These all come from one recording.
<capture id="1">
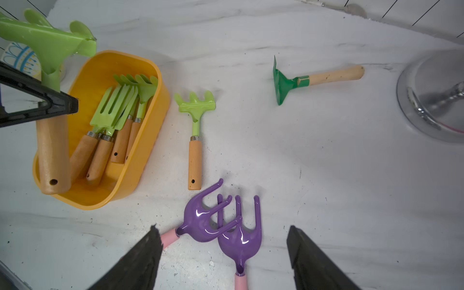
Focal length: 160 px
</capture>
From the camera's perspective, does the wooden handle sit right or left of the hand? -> Left.
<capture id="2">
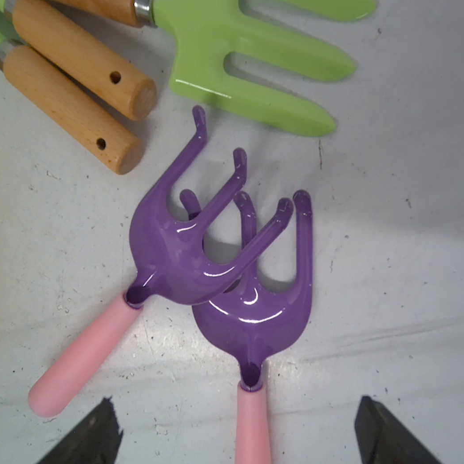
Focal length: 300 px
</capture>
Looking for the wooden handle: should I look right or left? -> Left.
